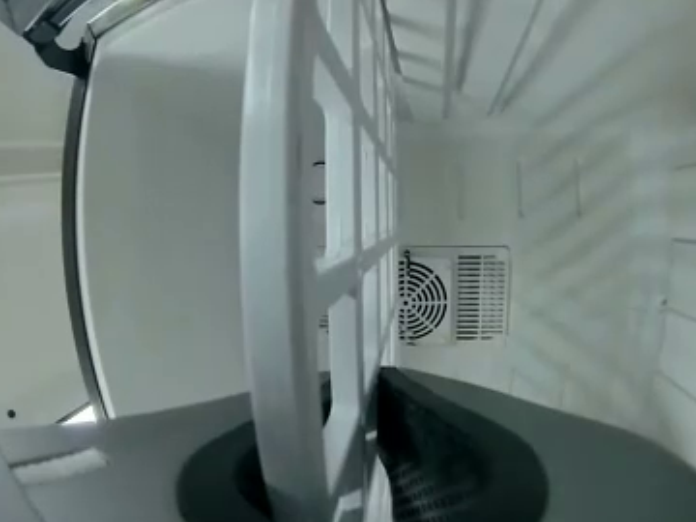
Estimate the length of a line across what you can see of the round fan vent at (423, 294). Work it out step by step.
Physical size ≈ 7.5 cm
Opposite edges: (423, 263), (423, 337)
Apparent size = 337 - 263 = 74 px
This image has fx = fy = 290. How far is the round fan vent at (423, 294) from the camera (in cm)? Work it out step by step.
Depth = focal length · physical size / apparent size = 290 · 7.5 / 74 = 29.4 cm
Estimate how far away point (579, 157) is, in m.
0.260
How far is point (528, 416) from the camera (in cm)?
6.6
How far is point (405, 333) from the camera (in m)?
0.280
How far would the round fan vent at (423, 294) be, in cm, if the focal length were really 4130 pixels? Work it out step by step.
Depth = focal length · physical size / apparent size = 4130 · 7.5 / 74 = 418.6 cm
